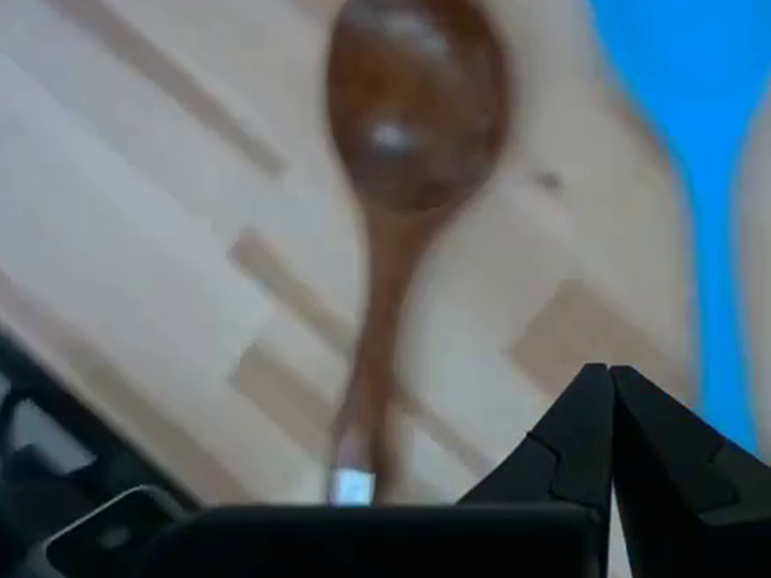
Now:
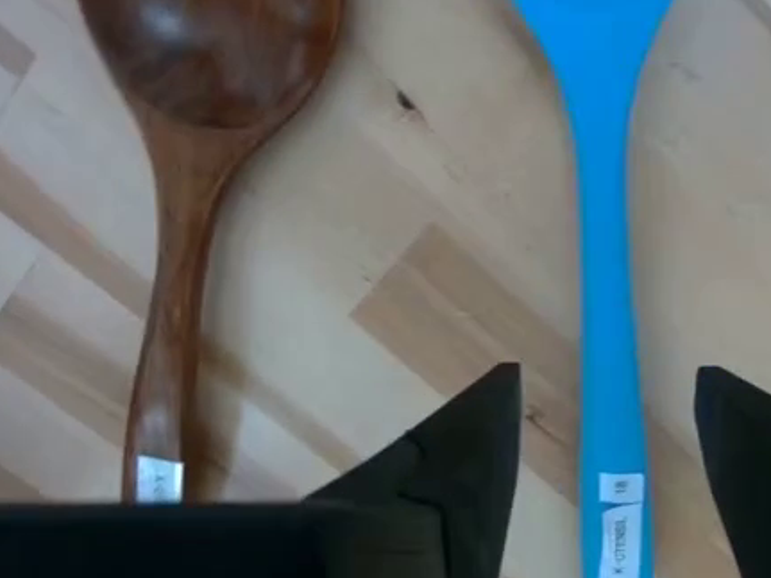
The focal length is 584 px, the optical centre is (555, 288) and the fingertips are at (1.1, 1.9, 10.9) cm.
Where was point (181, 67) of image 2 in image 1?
[393, 167]
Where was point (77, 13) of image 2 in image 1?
[318, 133]
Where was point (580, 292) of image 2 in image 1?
[697, 331]
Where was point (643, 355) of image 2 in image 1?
[754, 384]
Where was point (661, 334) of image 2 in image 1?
[769, 367]
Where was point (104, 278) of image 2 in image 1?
[321, 328]
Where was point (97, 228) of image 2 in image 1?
[319, 290]
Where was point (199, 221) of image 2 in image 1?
[397, 282]
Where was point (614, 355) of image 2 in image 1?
[728, 382]
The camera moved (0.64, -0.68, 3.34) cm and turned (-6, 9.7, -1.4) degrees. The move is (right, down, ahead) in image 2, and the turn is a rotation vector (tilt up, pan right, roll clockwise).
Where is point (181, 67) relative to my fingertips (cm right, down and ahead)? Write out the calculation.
Same point in image 1: (393, 167)
Lens distortion: small
With the camera's turn undone = (393, 167) rotated by (6, -9.7, 1.4) degrees = (278, 85)
Parallax in x = 278 - 181 = 97 px
Pixels from centre = 278 - 555 = -277 px
Depth = (focal length * move right - pixels from centre * move ahead) / parallax = (584 * 0.64 - (-277) * 3.34) / 97 = (373.76 - (-925.18)) / 97 = 1298.94 / 97 = 13.4 cm
Right of the camera = (x - centre x) * depth / focal length = (181 - 555) * 13.4 / 584 = -8.6 cm
Down from the camera = (y - centre y) * depth / focal length = (67 - 288) * 13.4 / 584 = -5.1 cm
From the fingertips = (right, down, depth) - fingertips = (-8.6, -5.1, 13.4) - (1.1, 1.9, 10.9) = (-9.7, -7.0, 2.5) cm
Between the fingers? no
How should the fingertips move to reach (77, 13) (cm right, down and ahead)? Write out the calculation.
Same point in image 1: (318, 133)
Lens distortion: small
With the camera's turn undone = (318, 133) rotated by (6, -9.7, 1.4) degrees = (187, 40)
Parallax in x = 187 - 77 = 110 px
Pixels from centre = 187 - 555 = -368 px
Depth = (focal length * move right - pixels from centre * move ahead) / parallax = (584 * 0.64 - (-368) * 3.34) / 110 = (373.76 - (-1229.12)) / 110 = 1602.88 / 110 = 14.6 cm
Right of the camera: about -12.1 cm
Down from the camera: about -6.9 cm
From the fingertips = (right, down, depth) - fingertips = (-12.1, -6.9, 14.6) - (1.1, 1.9, 10.9) = (-13.2, -8.8, 3.7) cm
Between the fingers? no
